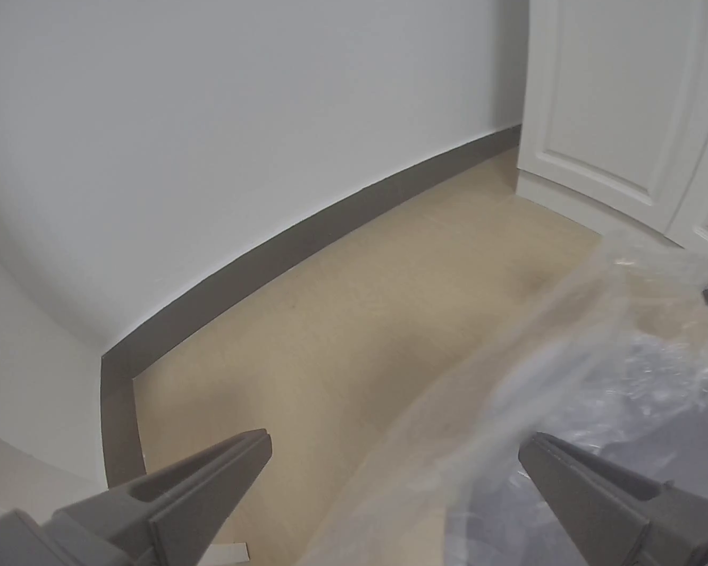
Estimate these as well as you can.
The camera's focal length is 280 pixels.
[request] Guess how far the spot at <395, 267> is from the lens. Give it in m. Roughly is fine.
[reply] 0.57
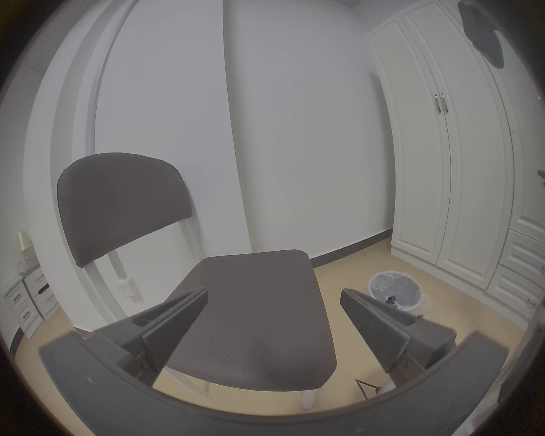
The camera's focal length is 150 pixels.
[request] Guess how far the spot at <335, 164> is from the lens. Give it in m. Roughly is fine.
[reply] 0.91
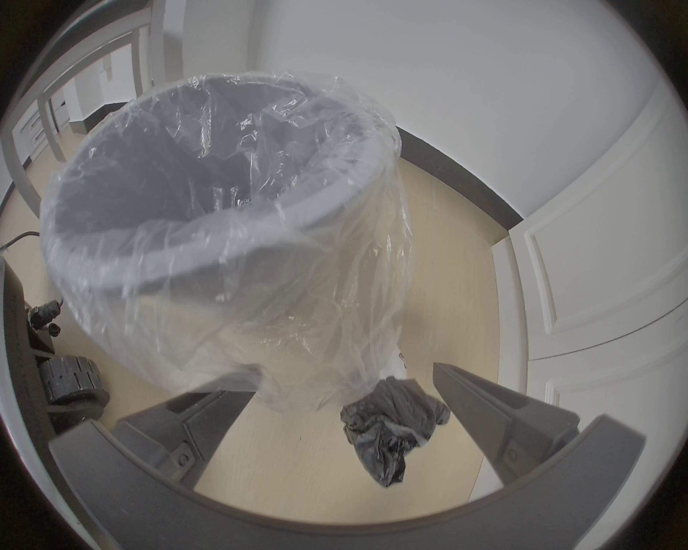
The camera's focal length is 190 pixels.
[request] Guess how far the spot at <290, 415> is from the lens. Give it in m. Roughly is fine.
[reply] 0.22
